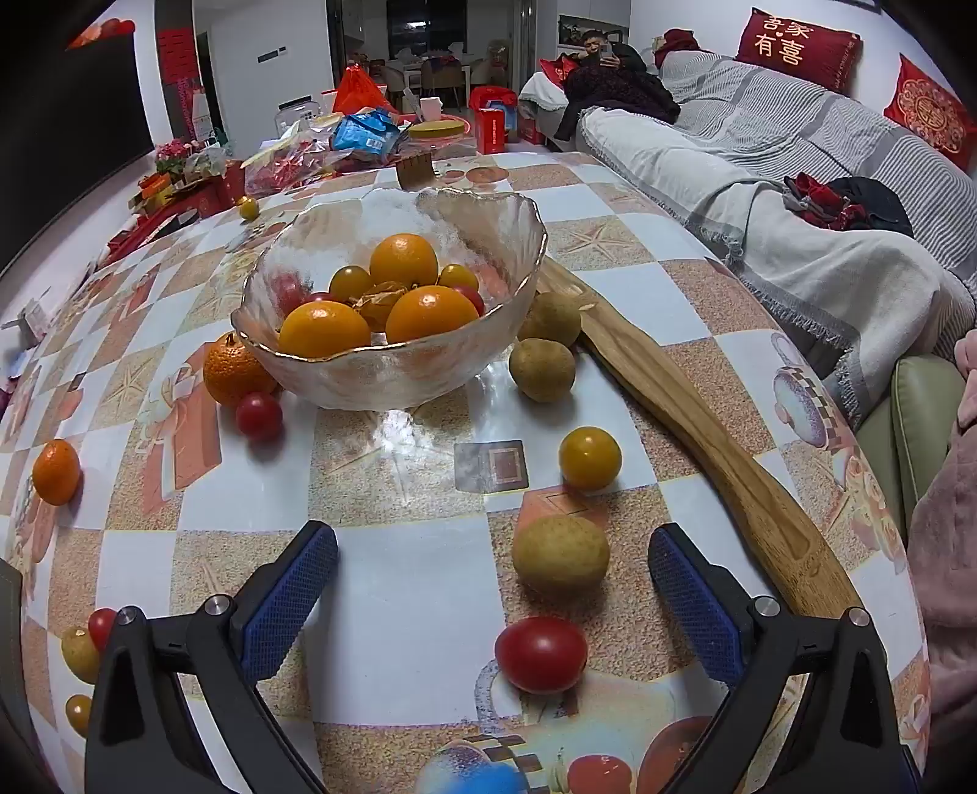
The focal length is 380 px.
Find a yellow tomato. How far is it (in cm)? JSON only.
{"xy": [591, 458], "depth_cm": 11.2}
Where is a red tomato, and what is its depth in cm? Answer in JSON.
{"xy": [540, 652], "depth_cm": 7.7}
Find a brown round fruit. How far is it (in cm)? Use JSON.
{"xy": [560, 554], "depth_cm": 9.2}
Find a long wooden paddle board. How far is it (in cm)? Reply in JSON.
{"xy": [689, 416], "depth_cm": 12.9}
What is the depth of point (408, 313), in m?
0.13
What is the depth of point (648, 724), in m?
0.08
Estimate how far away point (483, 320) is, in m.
0.11
